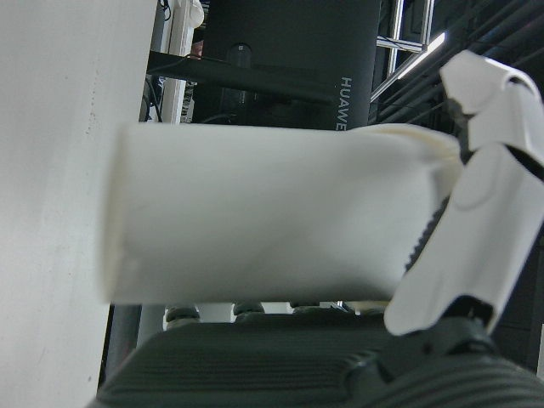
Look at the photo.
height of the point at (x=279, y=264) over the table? Relative to the table, the height of the point at (x=279, y=264) is 150 mm.
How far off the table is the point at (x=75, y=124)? Measured up from the table, the point at (x=75, y=124) is at 0 mm.
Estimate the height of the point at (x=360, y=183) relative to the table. The point at (x=360, y=183) is 170 mm above the table.
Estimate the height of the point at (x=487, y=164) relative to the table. Measured up from the table, the point at (x=487, y=164) is at 193 mm.
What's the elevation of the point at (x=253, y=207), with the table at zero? Relative to the table, the height of the point at (x=253, y=207) is 140 mm.
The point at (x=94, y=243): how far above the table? The point at (x=94, y=243) is 0 mm above the table.
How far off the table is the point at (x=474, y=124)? Relative to the table, the height of the point at (x=474, y=124) is 192 mm.
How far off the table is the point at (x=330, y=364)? The point at (x=330, y=364) is 163 mm above the table.
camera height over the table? The lens's height over the table is 139 mm.
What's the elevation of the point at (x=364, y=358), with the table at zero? Measured up from the table, the point at (x=364, y=358) is at 172 mm.
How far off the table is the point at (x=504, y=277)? The point at (x=504, y=277) is 197 mm above the table.
